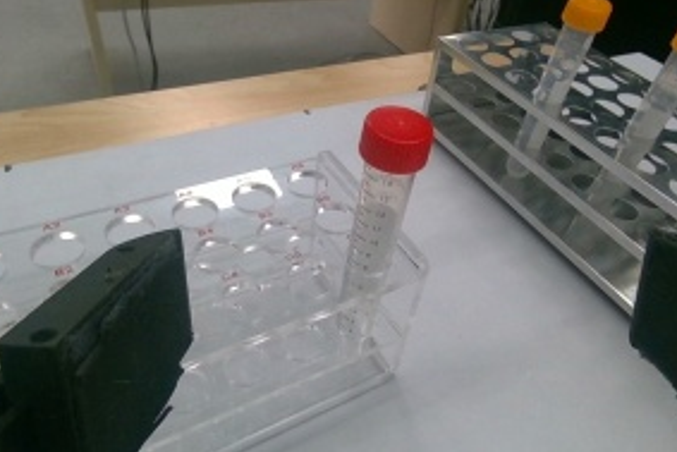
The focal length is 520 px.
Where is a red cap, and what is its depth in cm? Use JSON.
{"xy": [395, 137], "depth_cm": 14.6}
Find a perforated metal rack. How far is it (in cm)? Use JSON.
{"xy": [489, 63], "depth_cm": 32.0}
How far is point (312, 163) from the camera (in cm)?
22.7
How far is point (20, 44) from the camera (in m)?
1.868
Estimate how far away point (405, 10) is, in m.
2.008
